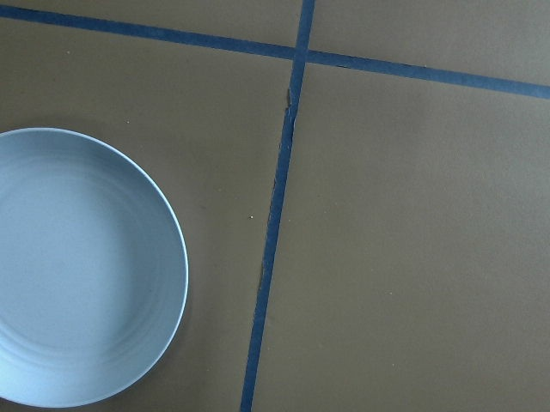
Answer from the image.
the spot at pixel (218,389) observed depth: 0.352 meters
the spot at pixel (482,60) range from camera: 0.329 meters
depth to the spot at pixel (531,287): 0.344 meters
lens-to-spot at pixel (453,390) distance: 0.351 meters
